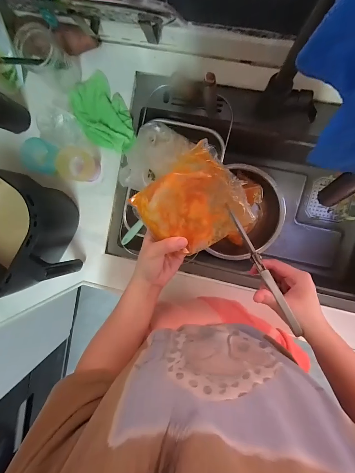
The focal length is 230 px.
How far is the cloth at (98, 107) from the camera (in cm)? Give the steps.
Edges: (81, 82), (126, 151)
True size ~ 19.6 cm
Apparent size = sqrt((126 - 81)**2 + (151 - 82)**2) = 82 px
Distance from the camera = focal length * true size / apparent size = 230 * 19.6 / 82 = 55.0 cm
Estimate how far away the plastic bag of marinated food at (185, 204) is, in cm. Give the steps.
Edges: (154, 239), (233, 174)
True size ~ 14.9 cm
Apparent size = sqrt((233 - 154)**2 + (239 - 174)**2) = 102 px
Distance from the camera = focal length * true size / apparent size = 230 * 14.9 / 102 = 33.6 cm
